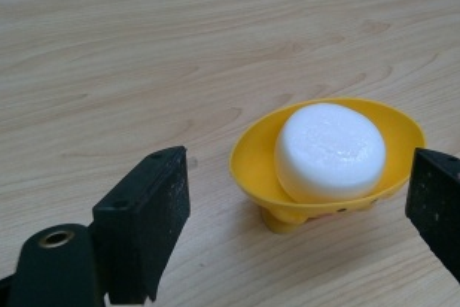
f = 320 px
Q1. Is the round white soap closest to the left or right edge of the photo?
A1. Right

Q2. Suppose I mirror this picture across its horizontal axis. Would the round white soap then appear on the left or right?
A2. Right

